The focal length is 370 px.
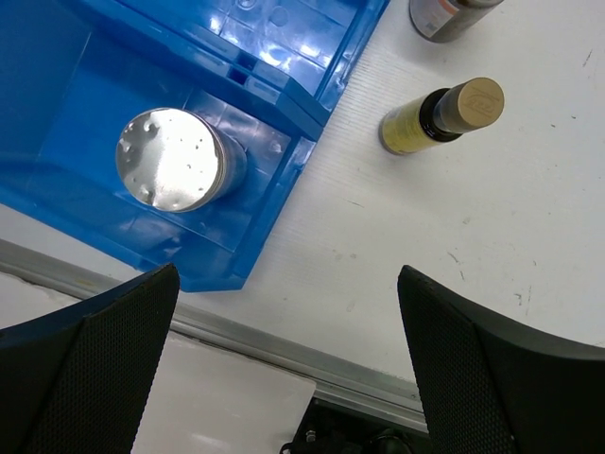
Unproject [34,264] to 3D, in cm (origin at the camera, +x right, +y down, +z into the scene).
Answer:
(-26.3, 3.1, 35.9)

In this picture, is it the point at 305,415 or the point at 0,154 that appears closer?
the point at 0,154

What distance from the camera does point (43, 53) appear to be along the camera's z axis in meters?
0.286

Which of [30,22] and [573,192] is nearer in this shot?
[30,22]

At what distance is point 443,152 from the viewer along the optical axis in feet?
1.179

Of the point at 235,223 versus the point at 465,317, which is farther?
the point at 235,223

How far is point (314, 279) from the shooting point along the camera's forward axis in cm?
37.3

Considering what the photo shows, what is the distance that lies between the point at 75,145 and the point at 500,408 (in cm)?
38.6

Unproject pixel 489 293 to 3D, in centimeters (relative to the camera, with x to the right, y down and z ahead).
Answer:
(19.4, 6.4, 38.3)

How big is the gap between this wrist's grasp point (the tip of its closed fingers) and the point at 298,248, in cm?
21.8

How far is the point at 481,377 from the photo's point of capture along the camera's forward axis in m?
0.080

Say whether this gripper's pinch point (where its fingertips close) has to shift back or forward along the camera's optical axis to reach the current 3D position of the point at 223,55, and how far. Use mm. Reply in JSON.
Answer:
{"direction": "forward", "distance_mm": 85}

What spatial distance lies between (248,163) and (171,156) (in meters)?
0.153

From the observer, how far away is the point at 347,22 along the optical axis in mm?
334

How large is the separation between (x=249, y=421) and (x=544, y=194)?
0.383 m

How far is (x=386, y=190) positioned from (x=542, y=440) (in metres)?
0.310

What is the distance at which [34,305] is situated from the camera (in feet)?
1.178

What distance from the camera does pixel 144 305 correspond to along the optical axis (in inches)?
4.69

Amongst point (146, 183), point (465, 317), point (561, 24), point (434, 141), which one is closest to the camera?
point (465, 317)

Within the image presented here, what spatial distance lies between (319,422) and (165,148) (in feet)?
1.083

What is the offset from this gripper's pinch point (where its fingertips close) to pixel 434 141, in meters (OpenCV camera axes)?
(0.099, -0.081, 0.111)

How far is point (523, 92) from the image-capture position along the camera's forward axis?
354 mm

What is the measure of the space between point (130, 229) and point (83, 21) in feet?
0.599

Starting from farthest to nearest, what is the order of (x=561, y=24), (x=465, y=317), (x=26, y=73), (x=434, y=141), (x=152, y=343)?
(x=561, y=24) > (x=26, y=73) > (x=434, y=141) > (x=152, y=343) > (x=465, y=317)

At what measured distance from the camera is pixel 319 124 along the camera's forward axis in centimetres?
29.0

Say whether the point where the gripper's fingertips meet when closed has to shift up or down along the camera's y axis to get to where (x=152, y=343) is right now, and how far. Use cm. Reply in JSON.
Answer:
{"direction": "down", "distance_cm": 2.1}

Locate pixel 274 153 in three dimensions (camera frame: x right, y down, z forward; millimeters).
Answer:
(-27, -74, 349)
